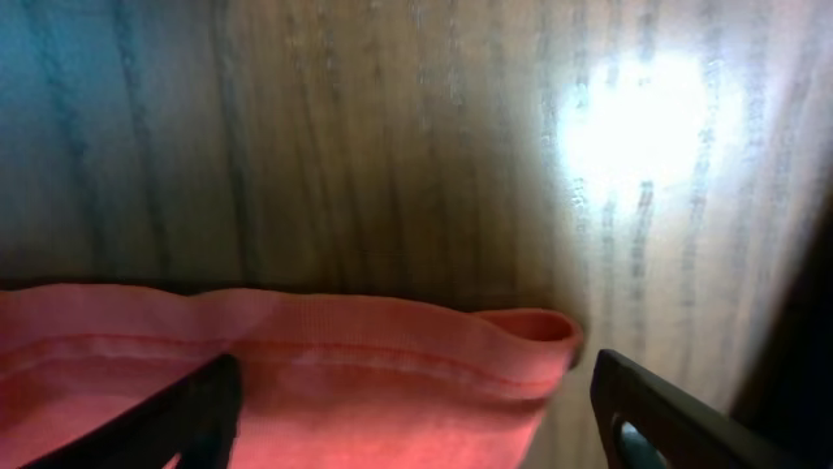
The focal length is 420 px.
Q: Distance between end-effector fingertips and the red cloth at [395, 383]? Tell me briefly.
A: Around 7 mm, I'd say.
